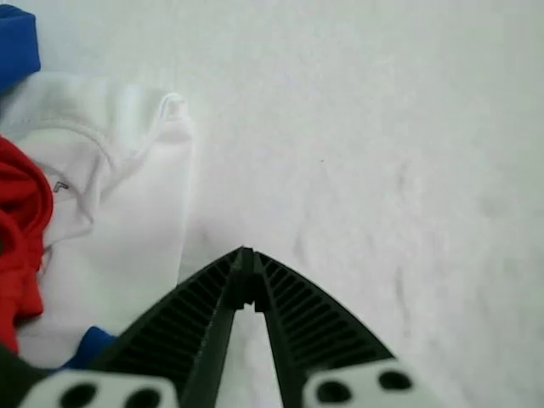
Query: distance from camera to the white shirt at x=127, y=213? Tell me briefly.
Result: The camera sees the white shirt at x=127, y=213 at a depth of 15.0 centimeters.
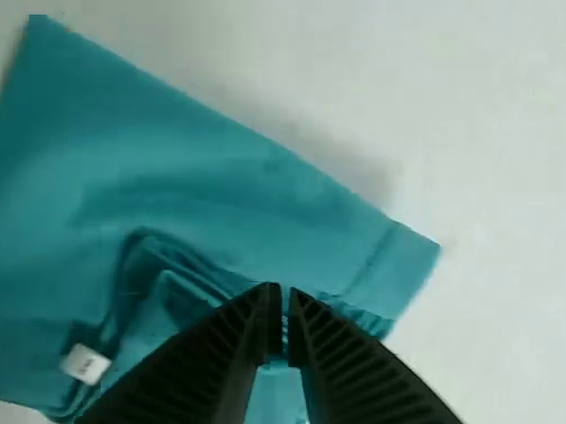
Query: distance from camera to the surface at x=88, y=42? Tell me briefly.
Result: The camera sees the surface at x=88, y=42 at a depth of 19.5 centimeters.
